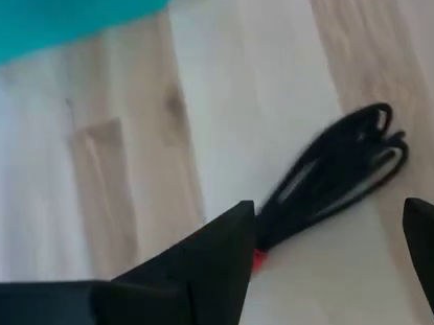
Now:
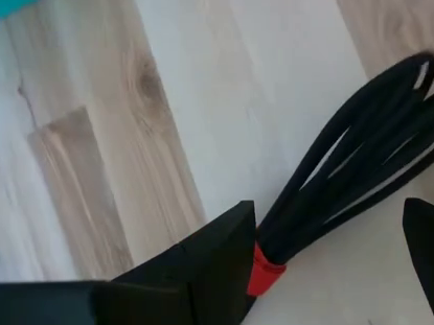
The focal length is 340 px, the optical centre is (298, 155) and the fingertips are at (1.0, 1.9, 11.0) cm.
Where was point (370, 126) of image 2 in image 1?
[340, 151]
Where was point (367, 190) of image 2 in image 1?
[333, 198]
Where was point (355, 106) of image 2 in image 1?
[330, 135]
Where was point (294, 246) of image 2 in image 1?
[277, 235]
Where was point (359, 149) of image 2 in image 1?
[331, 168]
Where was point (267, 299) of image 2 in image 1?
[255, 285]
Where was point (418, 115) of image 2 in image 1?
[373, 146]
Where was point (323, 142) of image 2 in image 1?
[302, 159]
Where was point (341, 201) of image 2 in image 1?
[313, 204]
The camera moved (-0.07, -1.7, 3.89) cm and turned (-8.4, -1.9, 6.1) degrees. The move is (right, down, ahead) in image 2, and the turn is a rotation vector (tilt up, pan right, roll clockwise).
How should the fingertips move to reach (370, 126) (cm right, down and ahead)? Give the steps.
In image 1: (340, 151)
Lens distortion: small
Without the rotation = (340, 151) rotated by (8.4, 1.9, -6.1) degrees = (349, 95)
Parallax in y = 95 − 126 = -31 px
Pixels from centre = 95 − 155 = -60 px
Depth = (focal length × move down − pixels from centre × move ahead) ÷ parallax = (340 × (-1.7) − (-60) × 3.89) ÷ (-31) = (-578 − (-233.4)) ÷ (-31) = -344.6 ÷ (-31) = 11.1 cm
Right of the camera = (x − centre x) × depth ÷ focal length = (370 − 298) × 11.1 ÷ 340 = 2.4 cm
Down from the camera = (y − centre y) × depth ÷ focal length = (126 − 155) × 11.1 ÷ 340 = -0.9 cm
From the fingertips = (right, down, depth) − fingertips = (2.4, -0.9, 11.1) − (1.0, 1.9, 11.0) = (1.4, -2.8, 0.1) cm
If I closed now, would that point be between the fingertips? no
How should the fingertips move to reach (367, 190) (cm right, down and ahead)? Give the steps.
In image 1: (333, 198)
Lens distortion: small
Without the rotation = (333, 198) rotated by (8.4, 1.9, -6.1) degrees = (346, 144)
Parallax in y = 144 − 190 = -46 px
Pixels from centre = 144 − 155 = -11 px
Depth = (focal length × move down − pixels from centre × move ahead) ÷ parallax = (340 × (-1.7) − (-11) × 3.89) ÷ (-46) = (-578 − (-42.79)) ÷ (-46) = -535.21 ÷ (-46) = 11.6 cm
Right of the camera = (x − centre x) × depth ÷ focal length = (367 − 298) × 11.6 ÷ 340 = 2.4 cm
Down from the camera = (y − centre y) × depth ÷ focal length = (190 − 155) × 11.6 ÷ 340 = 1.2 cm
From the fingertips = (right, down, depth) − fingertips = (2.4, 1.2, 11.6) − (1.0, 1.9, 11.0) = (1.4, -0.7, 0.6) cm
If I closed now, would that point be between the fingertips? maybe
